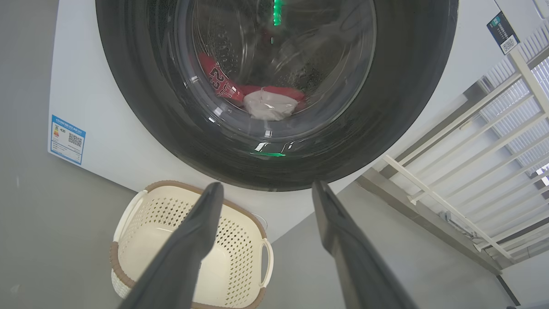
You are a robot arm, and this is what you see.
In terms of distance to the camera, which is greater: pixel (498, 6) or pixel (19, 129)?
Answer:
pixel (19, 129)
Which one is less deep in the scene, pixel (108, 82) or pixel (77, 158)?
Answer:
pixel (108, 82)
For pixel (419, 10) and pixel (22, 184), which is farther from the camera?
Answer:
pixel (22, 184)
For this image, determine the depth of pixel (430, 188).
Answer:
1461 mm
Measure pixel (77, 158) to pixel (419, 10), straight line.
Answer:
646 mm
